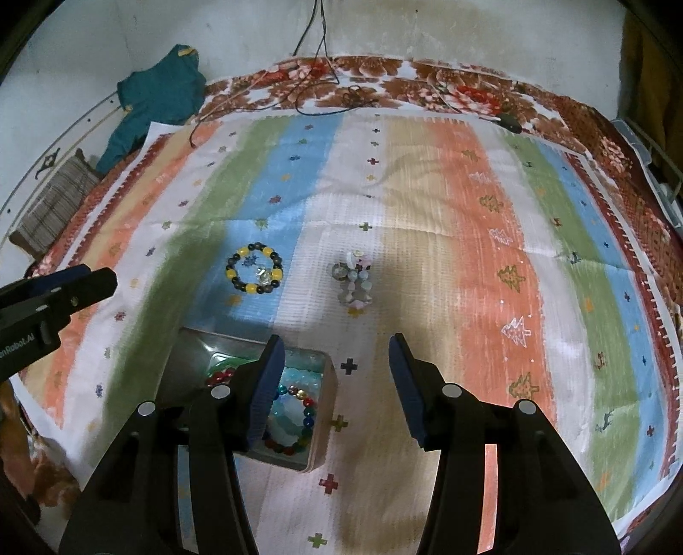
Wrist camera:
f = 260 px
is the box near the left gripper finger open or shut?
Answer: The box is open.
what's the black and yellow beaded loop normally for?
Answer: wearing on the wrist as jewellery
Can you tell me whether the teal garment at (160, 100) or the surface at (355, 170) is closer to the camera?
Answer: surface at (355, 170)
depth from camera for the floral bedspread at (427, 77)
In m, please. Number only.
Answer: 0.587
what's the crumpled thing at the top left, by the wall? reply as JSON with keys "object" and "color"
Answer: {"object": "cloth or garment", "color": "teal"}
